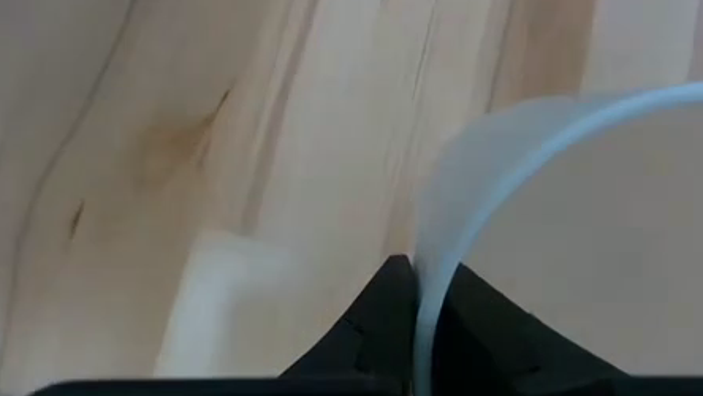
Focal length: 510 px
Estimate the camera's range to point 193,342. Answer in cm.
18.6
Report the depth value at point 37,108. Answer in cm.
19.6
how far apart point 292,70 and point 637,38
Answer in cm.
13.9
